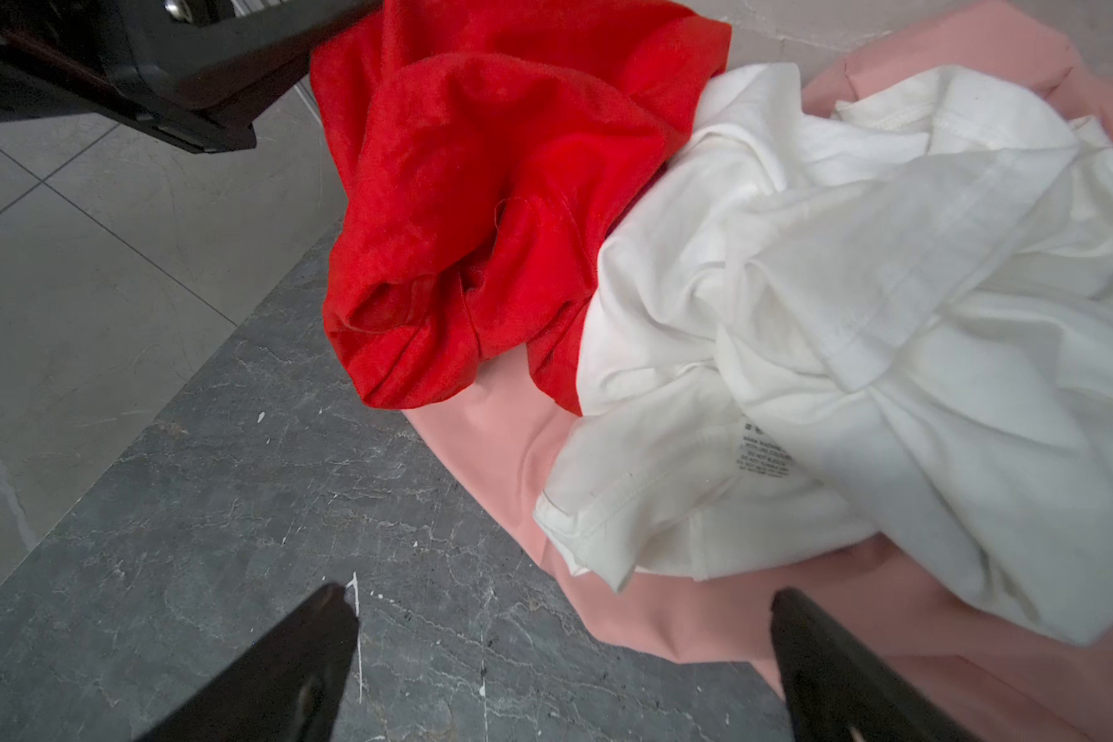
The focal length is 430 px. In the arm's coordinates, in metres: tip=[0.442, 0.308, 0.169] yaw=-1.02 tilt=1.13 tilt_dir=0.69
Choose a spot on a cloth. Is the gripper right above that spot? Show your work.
Cloth: at (508, 98)
Spot straight below the gripper: (635, 653)
Gap right in the image ≈ -0.005 m
Gap up in the image ≈ 0.137 m
Image right, in the arm's axes = (cos(yaw), sin(yaw)) = (cos(-1.02), sin(-1.02)) = (0.523, -0.852)
Image up, in the arm's axes = (-sin(yaw), cos(yaw)) = (0.852, 0.523)
Move = gap right * image right + gap up * image up = -0.005 * (0.523, -0.852) + 0.137 * (0.852, 0.523) = (0.114, 0.076) m
Target = tip + move = (0.442, 0.308) + (0.114, 0.076) = (0.556, 0.384) m
Length of the move = sqrt(0.114^2 + 0.076^2) = 0.137 m
Lined up (within 0.02 m)? 0.137 >= 0.02, so no
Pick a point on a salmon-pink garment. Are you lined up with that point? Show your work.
Salmon-pink garment: at (1017, 685)
Spot straight below the gripper: (635, 653)
Gap right in the image ≈ 0.130 m
Gap up in the image ≈ -0.012 m
Image right, in the arm's axes = (cos(yaw), sin(yaw)) = (cos(-1.02), sin(-1.02)) = (0.523, -0.852)
Image up, in the arm's axes = (-sin(yaw), cos(yaw)) = (0.852, 0.523)
Move = gap right * image right + gap up * image up = 0.130 * (0.523, -0.852) + (-0.012) * (0.852, 0.523) = (0.058, -0.117) m
Target = tip + move = (0.442, 0.308) + (0.058, -0.117) = (0.500, 0.191) m
Length of the move = sqrt(0.058^2 + (-0.117)^2) = 0.131 m
Lined up (within 0.02 m)? 0.131 >= 0.02, so no
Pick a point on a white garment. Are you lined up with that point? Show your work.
White garment: at (907, 279)
Spot straight below the gripper: (635, 653)
Gap right in the image ≈ 0.119 m
Gap up in the image ≈ 0.094 m
Image right, in the arm's axes = (cos(yaw), sin(yaw)) = (cos(-1.02), sin(-1.02)) = (0.523, -0.852)
Image up, in the arm's axes = (-sin(yaw), cos(yaw)) = (0.852, 0.523)
Move = gap right * image right + gap up * image up = 0.119 * (0.523, -0.852) + 0.094 * (0.852, 0.523) = (0.142, -0.052) m
Target = tip + move = (0.442, 0.308) + (0.142, -0.052) = (0.584, 0.256) m
Length of the move = sqrt(0.142^2 + (-0.052)^2) = 0.151 m
Lined up (within 0.02 m)? 0.151 >= 0.02, so no
